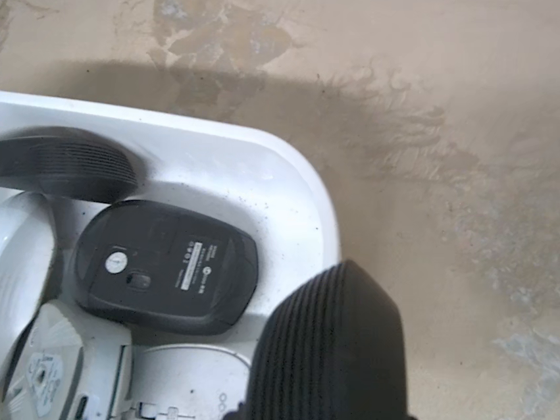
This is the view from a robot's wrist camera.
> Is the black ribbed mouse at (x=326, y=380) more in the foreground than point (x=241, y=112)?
yes
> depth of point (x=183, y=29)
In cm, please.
29.8 cm
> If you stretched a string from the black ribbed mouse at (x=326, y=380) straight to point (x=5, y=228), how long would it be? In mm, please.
247 mm
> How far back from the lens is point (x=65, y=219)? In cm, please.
29.1 cm
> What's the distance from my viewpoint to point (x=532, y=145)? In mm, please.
212 mm
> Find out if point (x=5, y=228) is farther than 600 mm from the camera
no
